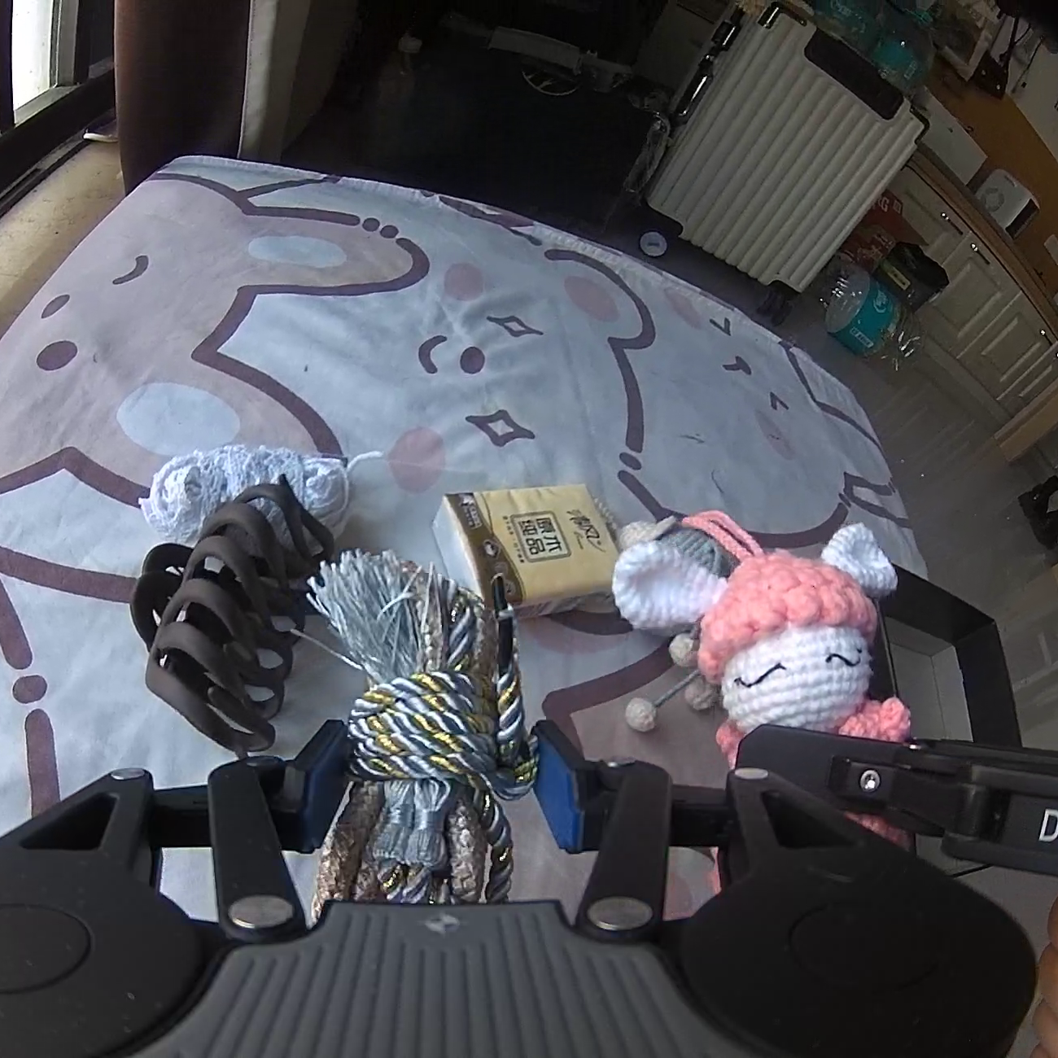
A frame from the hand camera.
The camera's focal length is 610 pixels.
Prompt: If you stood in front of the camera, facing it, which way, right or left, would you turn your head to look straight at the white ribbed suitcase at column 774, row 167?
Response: left

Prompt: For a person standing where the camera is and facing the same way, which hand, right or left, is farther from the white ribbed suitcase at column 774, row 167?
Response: left

